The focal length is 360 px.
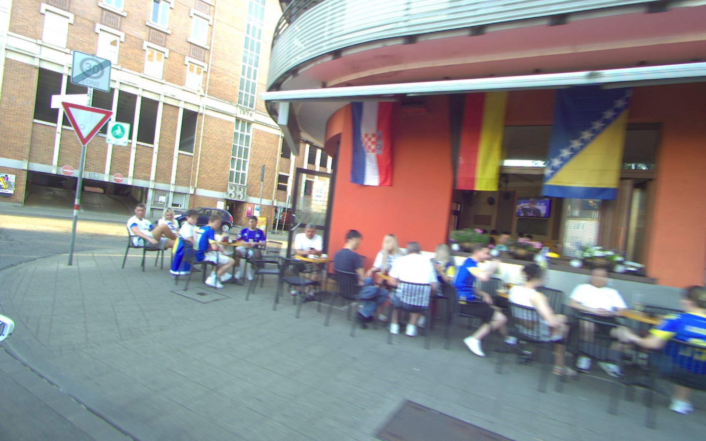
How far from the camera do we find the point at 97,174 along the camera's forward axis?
76.1ft

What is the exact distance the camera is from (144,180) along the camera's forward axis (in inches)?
988

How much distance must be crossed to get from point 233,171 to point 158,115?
6.28 metres

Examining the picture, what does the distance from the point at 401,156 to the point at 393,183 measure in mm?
488

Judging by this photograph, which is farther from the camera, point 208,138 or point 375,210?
point 208,138

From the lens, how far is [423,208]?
6307 mm

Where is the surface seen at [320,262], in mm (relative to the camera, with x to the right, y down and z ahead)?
(-574, 504, 6000)

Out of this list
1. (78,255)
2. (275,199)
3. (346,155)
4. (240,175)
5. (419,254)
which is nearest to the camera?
(419,254)

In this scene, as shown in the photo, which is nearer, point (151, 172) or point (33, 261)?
point (33, 261)

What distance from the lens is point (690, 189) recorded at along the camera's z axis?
4.71 meters

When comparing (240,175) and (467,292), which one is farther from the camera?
(240,175)

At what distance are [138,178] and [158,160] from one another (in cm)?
180

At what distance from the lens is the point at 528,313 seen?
3756 mm

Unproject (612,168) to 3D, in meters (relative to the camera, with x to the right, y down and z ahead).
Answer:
(3.43, -0.80, 4.84)

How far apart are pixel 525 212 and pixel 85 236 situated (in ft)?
50.6

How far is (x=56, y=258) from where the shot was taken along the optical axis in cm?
756

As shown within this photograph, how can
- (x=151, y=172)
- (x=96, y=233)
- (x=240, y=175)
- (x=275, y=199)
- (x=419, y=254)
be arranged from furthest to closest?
1. (x=275, y=199)
2. (x=240, y=175)
3. (x=151, y=172)
4. (x=96, y=233)
5. (x=419, y=254)

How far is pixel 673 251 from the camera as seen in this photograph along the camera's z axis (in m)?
4.77

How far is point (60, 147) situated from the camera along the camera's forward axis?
72.4 feet

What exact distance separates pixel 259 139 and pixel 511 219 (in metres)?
22.1

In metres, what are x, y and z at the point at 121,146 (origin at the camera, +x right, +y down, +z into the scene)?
(-4.43, -1.55, 6.91)

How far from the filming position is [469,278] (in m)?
4.70

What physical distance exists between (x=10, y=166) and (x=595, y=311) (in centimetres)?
2819
